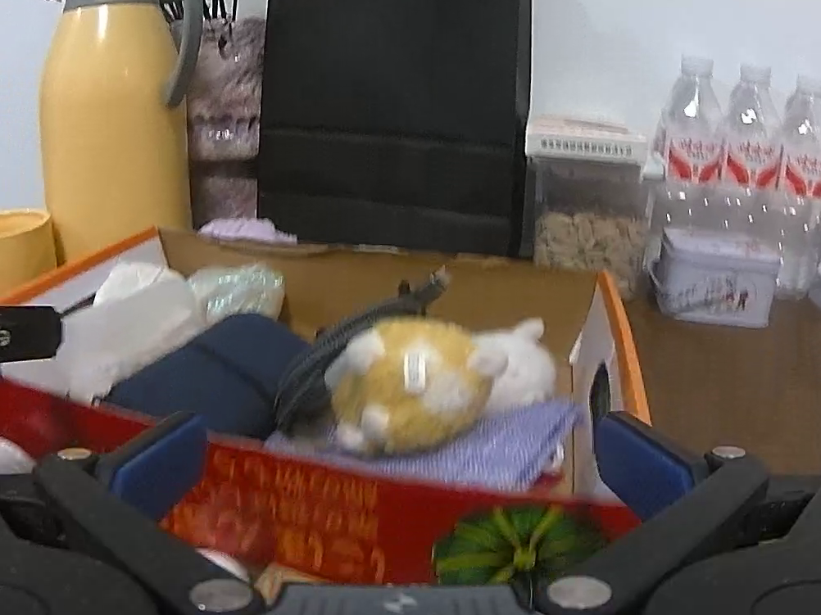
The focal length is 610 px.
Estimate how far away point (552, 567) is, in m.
0.18
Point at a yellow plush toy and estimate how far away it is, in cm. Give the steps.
Position in the image: (411, 383)
Edges: (409, 317), (426, 449)
Apparent span = √((426 − 409)² + (449 − 317)²) = 133 px
True span ≈ 5.4 cm
Depth = focal length × true span ÷ apparent span = 610 × 5.4 ÷ 133 = 24.8 cm
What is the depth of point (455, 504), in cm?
18.1
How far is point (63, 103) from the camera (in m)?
0.44
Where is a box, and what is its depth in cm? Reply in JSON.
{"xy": [712, 276], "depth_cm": 46.9}
